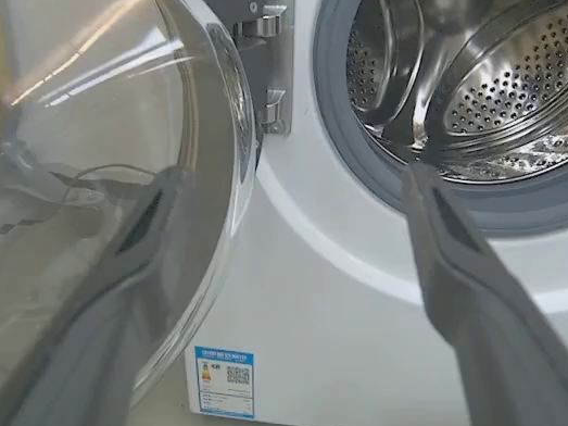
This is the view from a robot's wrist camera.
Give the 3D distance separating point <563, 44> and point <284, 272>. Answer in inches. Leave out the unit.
21.4
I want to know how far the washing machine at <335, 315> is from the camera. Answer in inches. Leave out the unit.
22.4
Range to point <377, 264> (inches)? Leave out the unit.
21.5
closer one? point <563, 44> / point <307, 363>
point <307, 363>
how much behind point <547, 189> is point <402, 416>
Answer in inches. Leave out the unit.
5.6
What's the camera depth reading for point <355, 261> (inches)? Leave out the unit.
21.5
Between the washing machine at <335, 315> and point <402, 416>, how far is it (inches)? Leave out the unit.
6.5
